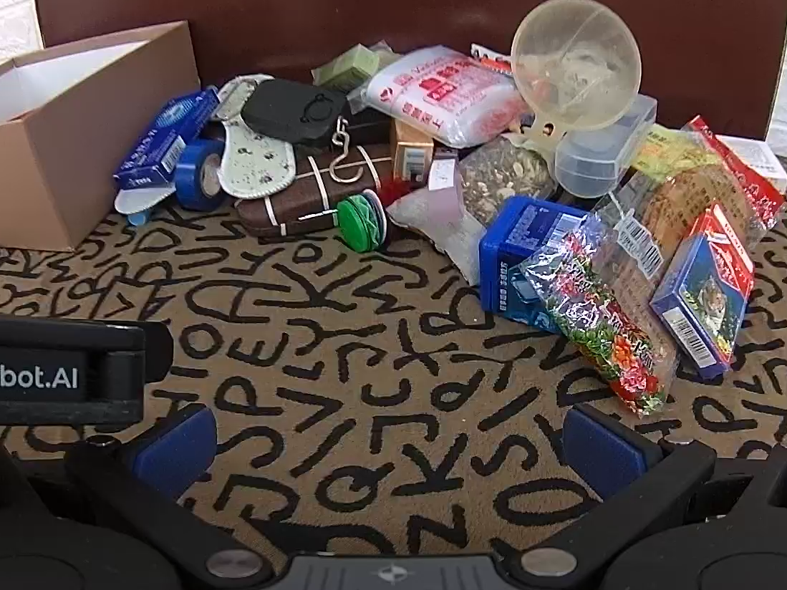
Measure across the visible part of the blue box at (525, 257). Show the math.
Actual size ≈ 7.0 cm
Edge pixels: (511, 318), (540, 199)
Size in the image = √((540 − 511)² + (318 − 199)²) = 122 px
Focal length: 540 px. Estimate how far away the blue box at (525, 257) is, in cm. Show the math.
Distance = focal length × actual size / size in the image = 540 × 7.0 / 122 = 31.0 cm
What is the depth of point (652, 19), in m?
0.42
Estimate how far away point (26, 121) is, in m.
0.30
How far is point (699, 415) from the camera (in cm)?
24.1
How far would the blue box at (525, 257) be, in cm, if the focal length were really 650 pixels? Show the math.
Distance = focal length × actual size / size in the image = 650 × 7.0 / 122 = 37.3 cm
